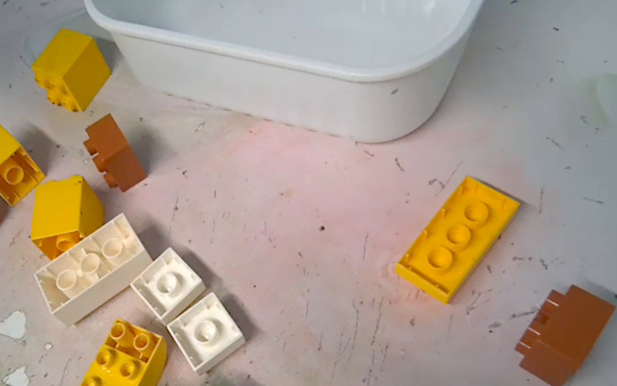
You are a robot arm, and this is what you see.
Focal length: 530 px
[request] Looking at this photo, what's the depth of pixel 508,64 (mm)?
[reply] Around 377 mm.
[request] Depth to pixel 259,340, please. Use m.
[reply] Around 0.286 m.
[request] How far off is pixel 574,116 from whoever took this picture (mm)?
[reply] Around 349 mm.
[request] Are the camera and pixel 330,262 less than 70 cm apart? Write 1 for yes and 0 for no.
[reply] 1
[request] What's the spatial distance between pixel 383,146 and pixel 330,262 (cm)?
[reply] Around 8.2 cm.
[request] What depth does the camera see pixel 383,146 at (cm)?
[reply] Around 35.2 cm.
